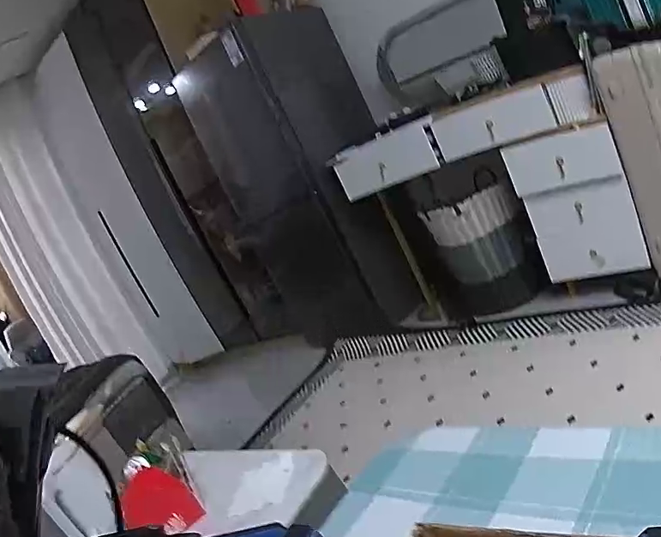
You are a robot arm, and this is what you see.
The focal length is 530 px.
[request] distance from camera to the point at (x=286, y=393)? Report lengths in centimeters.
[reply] 244cm
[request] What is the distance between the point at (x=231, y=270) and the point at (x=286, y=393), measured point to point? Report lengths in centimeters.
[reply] 98cm
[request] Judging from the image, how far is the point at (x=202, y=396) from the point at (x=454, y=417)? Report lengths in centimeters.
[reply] 194cm
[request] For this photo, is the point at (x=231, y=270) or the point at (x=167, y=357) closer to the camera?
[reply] The point at (x=231, y=270)
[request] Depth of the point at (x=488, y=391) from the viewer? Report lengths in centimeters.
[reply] 160cm
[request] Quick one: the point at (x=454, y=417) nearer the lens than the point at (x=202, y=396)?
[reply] Yes
